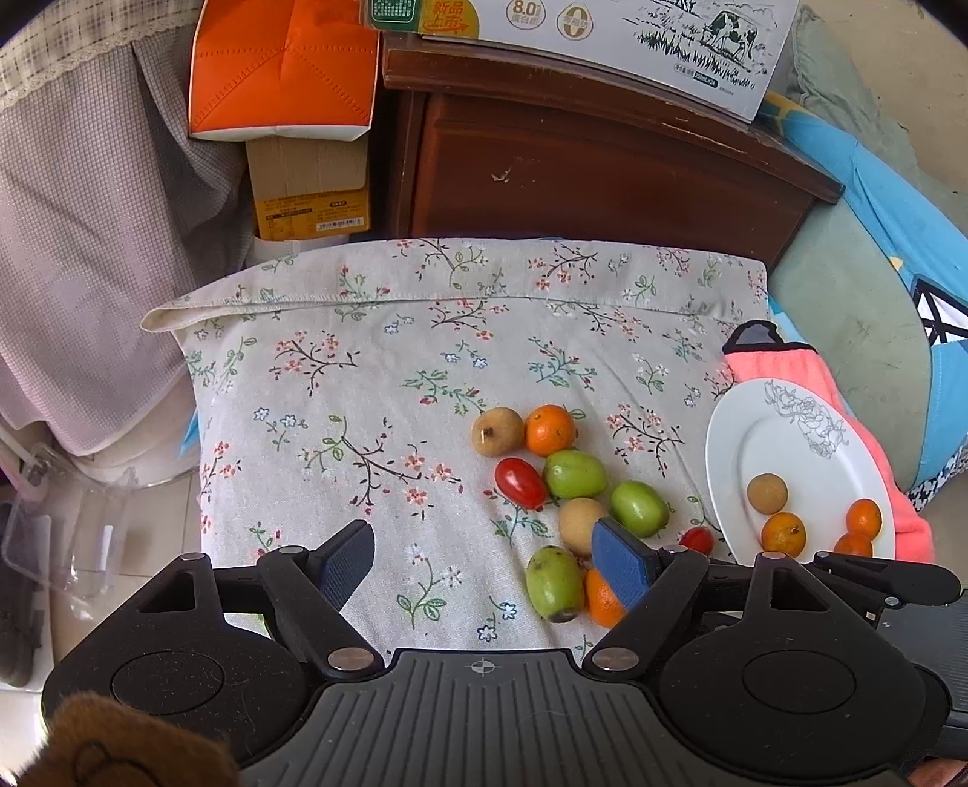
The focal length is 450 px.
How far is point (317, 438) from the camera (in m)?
0.241
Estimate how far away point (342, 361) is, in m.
0.279
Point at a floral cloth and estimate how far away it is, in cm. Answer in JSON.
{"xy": [344, 370], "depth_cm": 27.3}
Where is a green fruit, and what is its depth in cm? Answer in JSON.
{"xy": [552, 575], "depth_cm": 19.8}
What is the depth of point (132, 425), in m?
0.409
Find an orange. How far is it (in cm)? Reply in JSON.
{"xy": [549, 427], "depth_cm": 24.7}
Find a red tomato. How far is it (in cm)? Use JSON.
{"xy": [519, 482], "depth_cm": 23.3}
